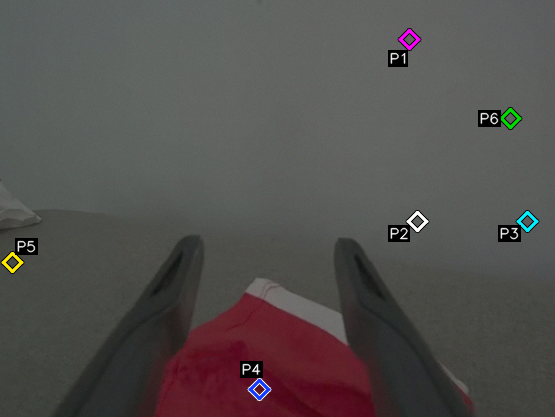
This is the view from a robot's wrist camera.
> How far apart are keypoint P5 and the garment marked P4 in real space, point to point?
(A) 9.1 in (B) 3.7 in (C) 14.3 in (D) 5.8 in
C
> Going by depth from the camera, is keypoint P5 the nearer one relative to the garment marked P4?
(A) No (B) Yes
A
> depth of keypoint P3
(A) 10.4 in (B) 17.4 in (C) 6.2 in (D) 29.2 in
B
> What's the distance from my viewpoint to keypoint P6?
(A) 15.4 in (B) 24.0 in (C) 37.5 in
A
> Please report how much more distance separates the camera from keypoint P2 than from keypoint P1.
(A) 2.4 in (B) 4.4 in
B
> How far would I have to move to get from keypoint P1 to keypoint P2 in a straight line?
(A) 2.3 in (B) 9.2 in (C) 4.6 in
B
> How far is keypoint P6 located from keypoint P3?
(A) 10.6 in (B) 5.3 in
B
